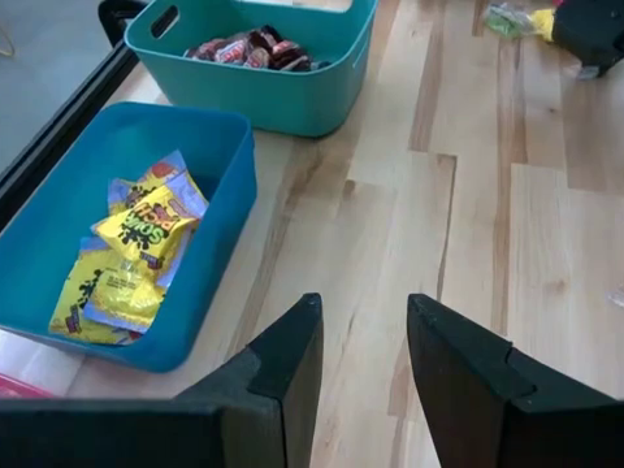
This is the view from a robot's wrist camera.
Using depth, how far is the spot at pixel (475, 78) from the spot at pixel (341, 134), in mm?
150 mm.
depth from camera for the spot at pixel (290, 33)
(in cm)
43.6 cm.
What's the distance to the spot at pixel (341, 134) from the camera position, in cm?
38.2 cm.
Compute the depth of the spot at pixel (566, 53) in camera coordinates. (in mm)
415 mm.
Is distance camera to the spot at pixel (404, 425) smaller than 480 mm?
Yes.
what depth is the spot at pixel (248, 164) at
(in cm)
31.5 cm.
